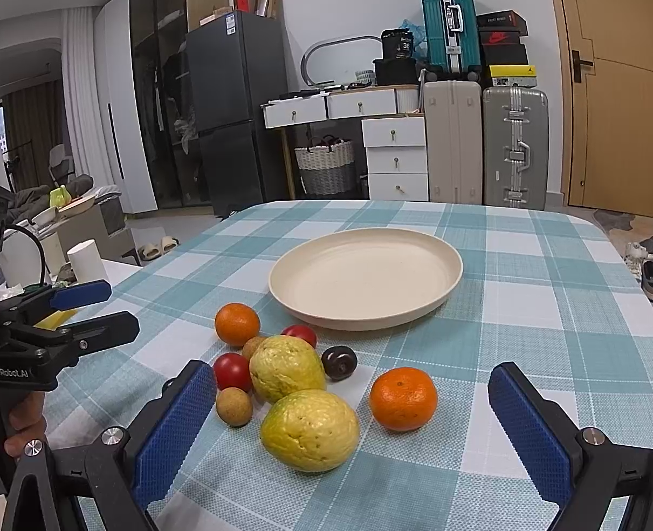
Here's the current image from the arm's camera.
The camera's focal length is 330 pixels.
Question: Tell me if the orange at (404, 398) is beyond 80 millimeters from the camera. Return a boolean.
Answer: true

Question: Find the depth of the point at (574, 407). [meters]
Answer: approx. 0.159 meters

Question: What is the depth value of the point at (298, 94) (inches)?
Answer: approx. 70.9 inches

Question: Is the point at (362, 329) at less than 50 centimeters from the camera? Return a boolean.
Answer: true

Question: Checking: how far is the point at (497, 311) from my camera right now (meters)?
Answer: approx. 0.271 meters

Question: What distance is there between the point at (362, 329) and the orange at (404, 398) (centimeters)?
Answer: approx. 9.1 centimeters

